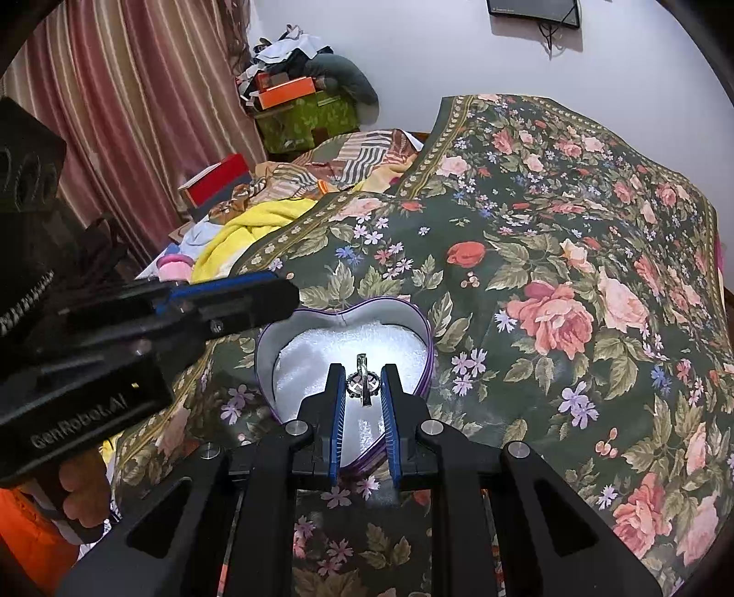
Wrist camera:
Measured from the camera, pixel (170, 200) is 126cm away.
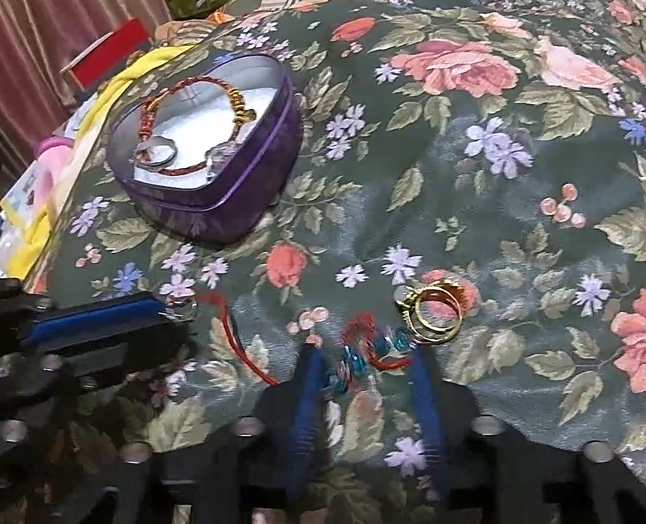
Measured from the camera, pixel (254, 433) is 8cm away.
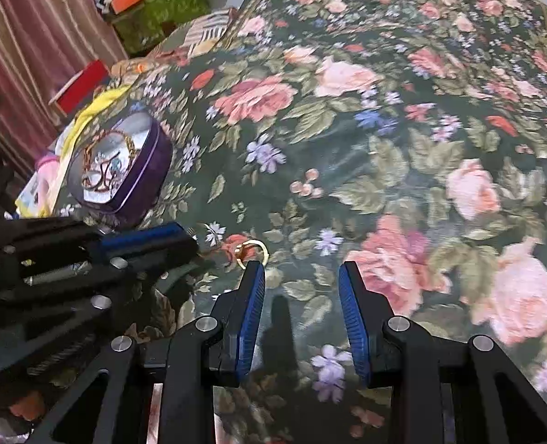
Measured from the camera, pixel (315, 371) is 12cm away.
